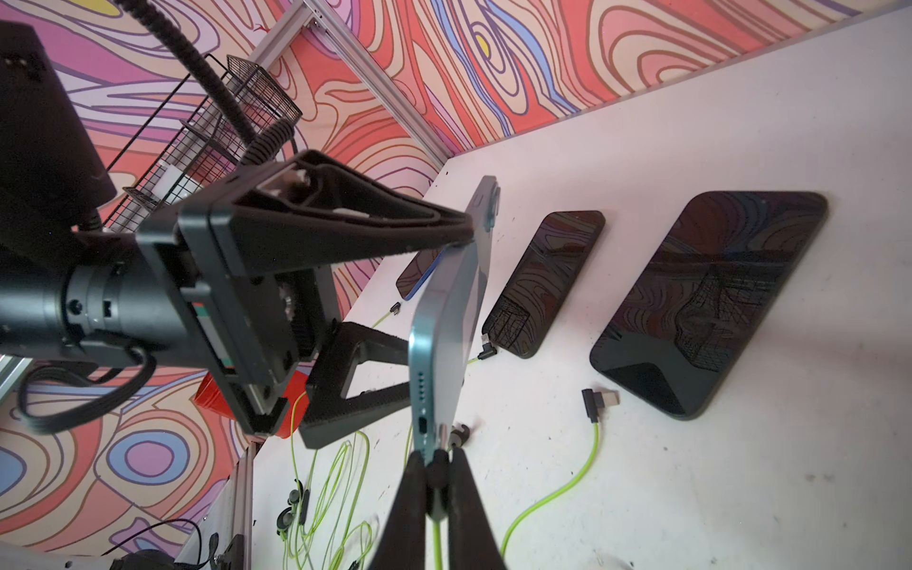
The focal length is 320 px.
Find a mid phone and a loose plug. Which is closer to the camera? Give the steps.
Mid phone: at (548, 281), depth ~ 30.5 cm
Loose plug: at (594, 402), depth ~ 21.6 cm
Comparison: 21.6 < 30.5
Answer: loose plug
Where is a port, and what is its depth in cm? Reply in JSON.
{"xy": [421, 423], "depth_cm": 9.3}
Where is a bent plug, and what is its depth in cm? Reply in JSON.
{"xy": [486, 350], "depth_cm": 31.5}
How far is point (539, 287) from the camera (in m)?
0.309
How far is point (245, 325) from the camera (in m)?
0.115
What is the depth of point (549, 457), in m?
0.225
